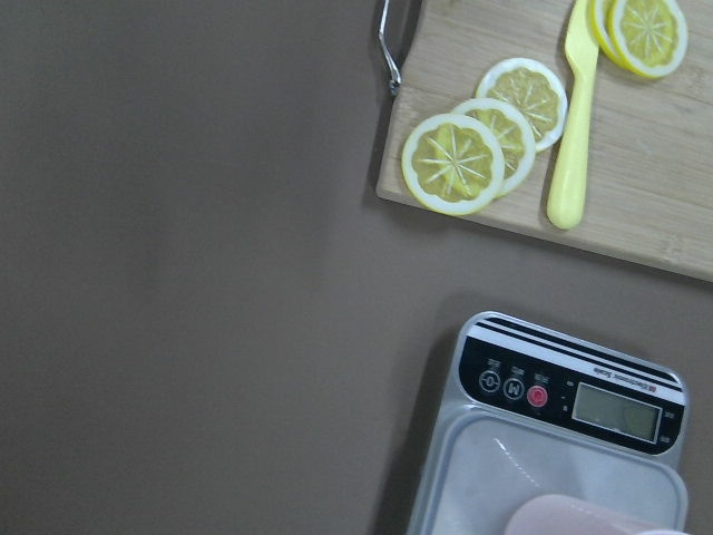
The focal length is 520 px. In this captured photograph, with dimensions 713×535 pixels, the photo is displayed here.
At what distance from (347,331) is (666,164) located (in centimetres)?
22.6

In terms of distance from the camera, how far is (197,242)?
294mm

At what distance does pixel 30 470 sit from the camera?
0.271m

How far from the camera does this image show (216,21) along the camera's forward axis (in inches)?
12.10

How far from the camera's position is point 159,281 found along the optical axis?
0.289 m

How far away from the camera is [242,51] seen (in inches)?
12.12

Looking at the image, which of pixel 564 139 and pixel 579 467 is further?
pixel 564 139

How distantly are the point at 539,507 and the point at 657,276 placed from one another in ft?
0.563

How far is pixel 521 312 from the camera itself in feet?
1.042

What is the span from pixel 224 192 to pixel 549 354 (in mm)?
208

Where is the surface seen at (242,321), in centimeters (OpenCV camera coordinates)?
(-6.5, 2.9, 29.4)

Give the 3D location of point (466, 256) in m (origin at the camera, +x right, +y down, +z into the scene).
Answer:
(0.067, -0.008, 0.316)

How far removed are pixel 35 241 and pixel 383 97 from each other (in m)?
0.215

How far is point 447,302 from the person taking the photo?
0.312 meters

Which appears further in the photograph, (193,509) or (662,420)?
(662,420)

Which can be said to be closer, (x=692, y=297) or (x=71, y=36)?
(x=71, y=36)

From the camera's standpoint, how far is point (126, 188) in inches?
11.46

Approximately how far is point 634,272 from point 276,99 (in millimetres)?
249

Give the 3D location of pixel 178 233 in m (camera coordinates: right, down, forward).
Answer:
(-0.101, -0.021, 0.293)

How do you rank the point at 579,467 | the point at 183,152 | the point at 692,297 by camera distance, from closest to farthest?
the point at 579,467, the point at 183,152, the point at 692,297

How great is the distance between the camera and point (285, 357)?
0.296 m

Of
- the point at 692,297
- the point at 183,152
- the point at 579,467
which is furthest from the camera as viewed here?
the point at 692,297

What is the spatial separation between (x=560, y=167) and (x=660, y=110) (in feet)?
0.281
